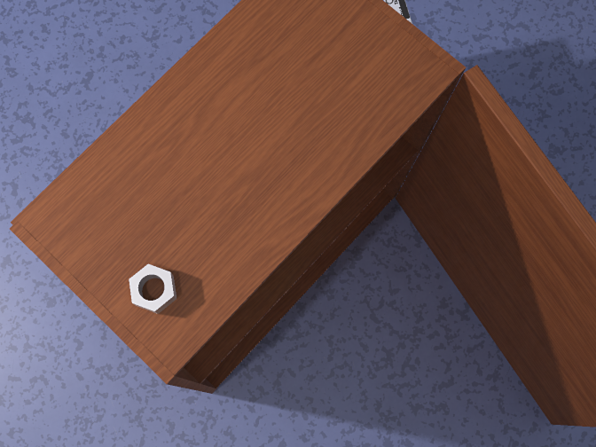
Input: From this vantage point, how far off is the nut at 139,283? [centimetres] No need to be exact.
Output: It's 57 centimeters away.
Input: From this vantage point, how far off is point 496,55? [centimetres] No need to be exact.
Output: It's 107 centimeters away.
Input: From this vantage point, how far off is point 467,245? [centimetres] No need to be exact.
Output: It's 86 centimeters away.
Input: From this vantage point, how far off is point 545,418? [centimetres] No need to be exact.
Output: It's 95 centimeters away.
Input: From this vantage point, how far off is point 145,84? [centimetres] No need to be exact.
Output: It's 105 centimeters away.
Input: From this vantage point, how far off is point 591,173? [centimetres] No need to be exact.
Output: It's 103 centimeters away.
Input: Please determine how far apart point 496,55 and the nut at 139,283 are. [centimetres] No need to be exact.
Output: Around 70 centimeters, point to point.
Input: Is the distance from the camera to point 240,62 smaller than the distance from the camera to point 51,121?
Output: yep
